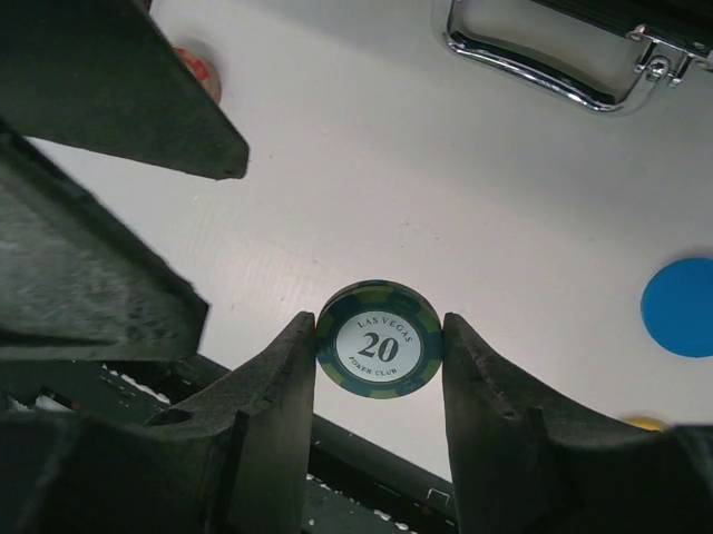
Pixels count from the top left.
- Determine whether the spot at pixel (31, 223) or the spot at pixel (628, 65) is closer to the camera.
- The spot at pixel (31, 223).
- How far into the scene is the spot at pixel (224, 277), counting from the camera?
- Around 0.300 m.
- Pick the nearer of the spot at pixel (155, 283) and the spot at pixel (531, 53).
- The spot at pixel (155, 283).
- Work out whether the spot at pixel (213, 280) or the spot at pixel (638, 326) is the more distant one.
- The spot at pixel (213, 280).
